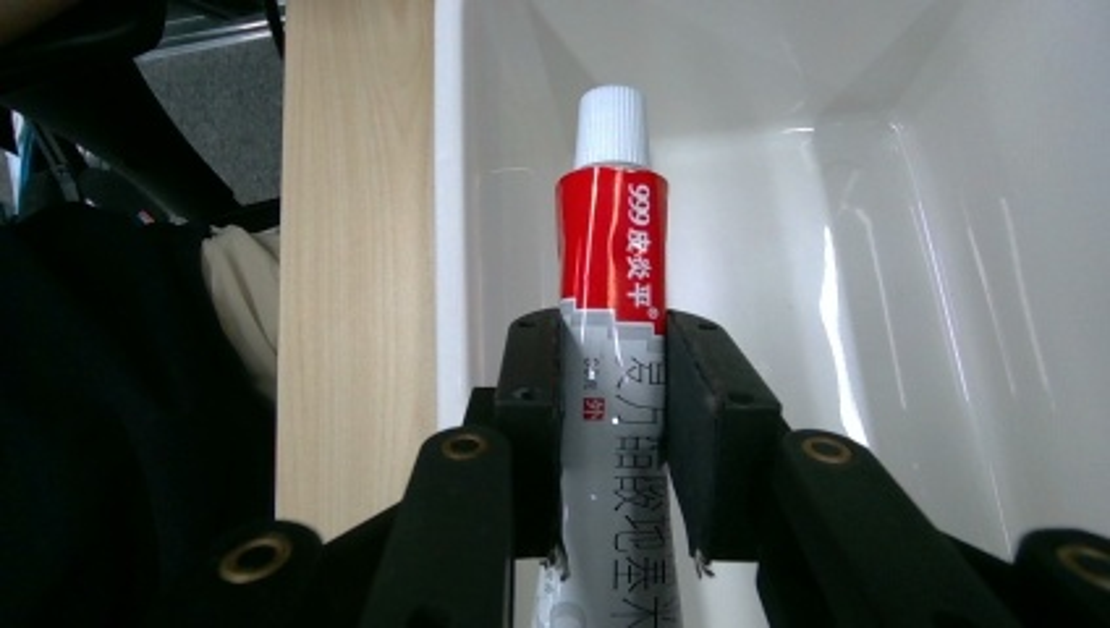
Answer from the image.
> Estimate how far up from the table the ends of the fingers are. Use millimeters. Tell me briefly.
The tips are 136 mm up.
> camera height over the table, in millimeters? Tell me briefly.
It's 248 mm up.
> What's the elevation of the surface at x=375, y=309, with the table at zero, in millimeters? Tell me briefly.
Its height is 0 mm.
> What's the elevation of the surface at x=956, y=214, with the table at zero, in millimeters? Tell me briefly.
It's 19 mm up.
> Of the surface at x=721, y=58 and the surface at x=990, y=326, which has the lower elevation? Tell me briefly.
The surface at x=990, y=326 is lower.
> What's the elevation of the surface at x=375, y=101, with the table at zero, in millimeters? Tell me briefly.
It's 0 mm up.
